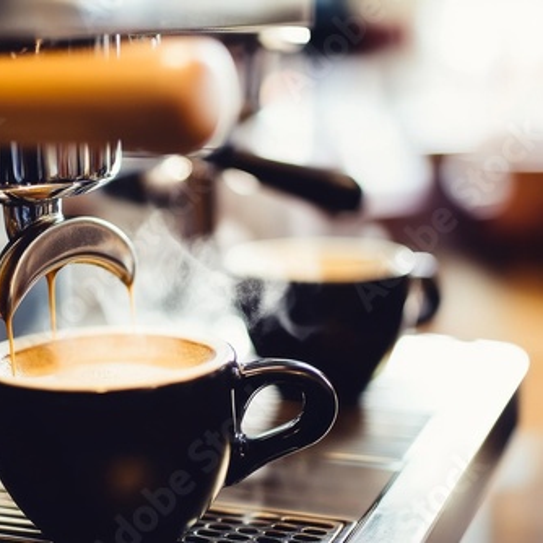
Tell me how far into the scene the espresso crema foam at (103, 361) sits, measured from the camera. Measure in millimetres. 587 mm
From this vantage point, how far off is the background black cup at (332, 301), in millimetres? 688 mm
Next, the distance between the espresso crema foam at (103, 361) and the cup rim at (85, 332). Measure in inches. 0.5 in
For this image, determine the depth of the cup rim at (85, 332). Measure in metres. 0.587 m
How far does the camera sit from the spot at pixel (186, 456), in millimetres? 519 mm
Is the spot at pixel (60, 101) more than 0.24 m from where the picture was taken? Yep
